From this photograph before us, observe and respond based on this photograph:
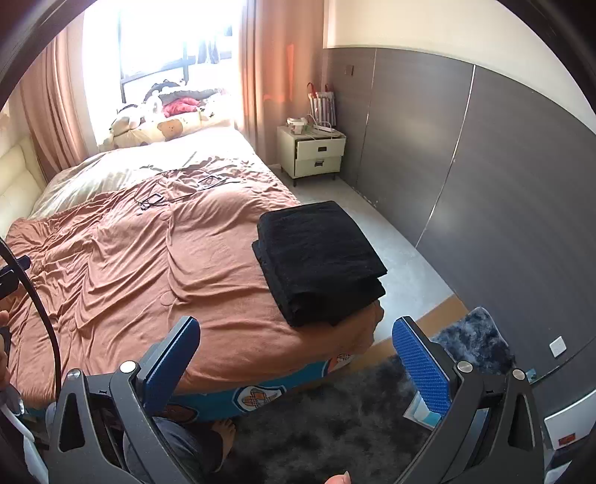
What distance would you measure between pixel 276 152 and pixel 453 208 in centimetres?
143.9

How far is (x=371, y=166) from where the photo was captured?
1.547 metres

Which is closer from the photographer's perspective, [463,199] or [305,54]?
[463,199]

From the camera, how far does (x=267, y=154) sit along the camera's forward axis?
6.097ft

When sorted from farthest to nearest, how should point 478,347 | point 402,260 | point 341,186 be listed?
point 341,186
point 402,260
point 478,347

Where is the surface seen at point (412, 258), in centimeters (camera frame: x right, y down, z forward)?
(69.3, 4.4, 130.0)

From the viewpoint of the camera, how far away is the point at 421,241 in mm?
1328

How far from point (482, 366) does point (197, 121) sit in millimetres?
2462

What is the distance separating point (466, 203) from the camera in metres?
0.948

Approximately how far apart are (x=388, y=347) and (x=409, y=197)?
90.5 centimetres

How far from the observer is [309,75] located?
4.906ft

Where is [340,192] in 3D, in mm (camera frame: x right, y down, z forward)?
(334, -448, 1758)

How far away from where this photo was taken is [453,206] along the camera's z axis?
103.3 centimetres

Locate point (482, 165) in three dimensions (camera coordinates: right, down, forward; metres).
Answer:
(0.859, -0.393, 0.782)

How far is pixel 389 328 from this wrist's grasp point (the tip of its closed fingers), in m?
0.995

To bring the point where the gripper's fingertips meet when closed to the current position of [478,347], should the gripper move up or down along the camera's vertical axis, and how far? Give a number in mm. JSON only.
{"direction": "down", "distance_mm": 445}

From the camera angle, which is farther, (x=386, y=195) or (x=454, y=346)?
(x=386, y=195)

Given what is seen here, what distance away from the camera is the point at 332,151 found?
1705 millimetres

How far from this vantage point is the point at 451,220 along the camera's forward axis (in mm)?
1077

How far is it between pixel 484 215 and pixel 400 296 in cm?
60.3

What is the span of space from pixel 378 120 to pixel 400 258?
0.903m

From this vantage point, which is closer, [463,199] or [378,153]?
[463,199]

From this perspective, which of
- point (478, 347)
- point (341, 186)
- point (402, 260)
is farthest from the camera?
point (341, 186)

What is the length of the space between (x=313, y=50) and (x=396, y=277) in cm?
178.7

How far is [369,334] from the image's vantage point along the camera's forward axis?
54.9 centimetres

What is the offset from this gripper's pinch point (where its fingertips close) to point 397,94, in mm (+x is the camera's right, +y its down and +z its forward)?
(594, -959, 946)
